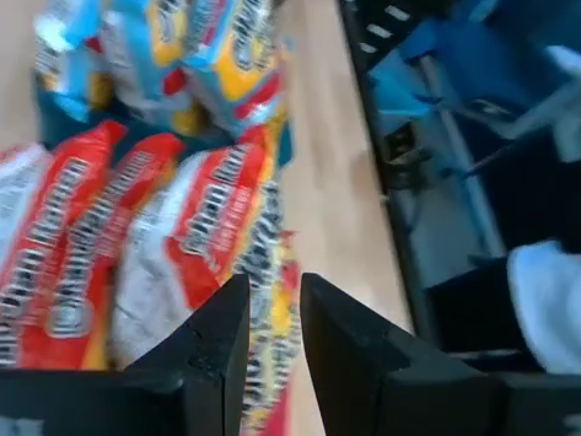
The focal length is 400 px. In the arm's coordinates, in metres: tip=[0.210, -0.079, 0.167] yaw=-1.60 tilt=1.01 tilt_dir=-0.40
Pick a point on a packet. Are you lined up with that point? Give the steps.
Packet: pixel (233, 57)
Going straight down, the gripper lands at: (111, 385)
Offset right in the picture: about 0.011 m
Offset up in the picture: about 0.160 m
Picture right, in the arm's axes = (cos(yaw), sin(yaw)) = (cos(-1.60), sin(-1.60)) = (-0.029, -1.000)
Picture up, in the arm's axes = (-sin(yaw), cos(yaw)) = (1.000, -0.029)
Move = offset right * picture right + offset up * picture up = 0.011 * (-0.029, -1.000) + 0.160 * (1.000, -0.029) = (0.160, -0.016) m
Target = tip + move = (0.210, -0.079) + (0.160, -0.016) = (0.370, -0.095) m
Length of the move = sqrt(0.160^2 + (-0.016)^2) = 0.161 m
Lined up (within 0.02 m)? 0.161 >= 0.02, so no
